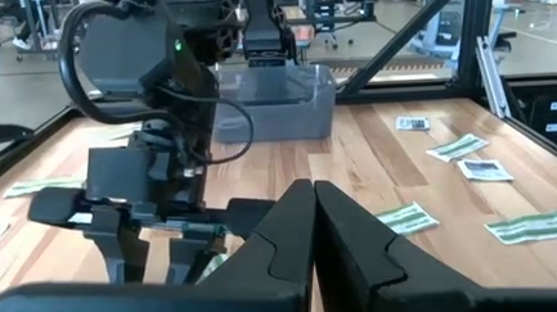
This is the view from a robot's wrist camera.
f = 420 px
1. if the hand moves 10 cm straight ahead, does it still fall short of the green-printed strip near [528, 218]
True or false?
true
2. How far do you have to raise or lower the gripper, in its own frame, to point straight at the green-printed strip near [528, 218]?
down by 16.8 cm
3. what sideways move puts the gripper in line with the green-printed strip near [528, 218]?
right by 23.7 cm
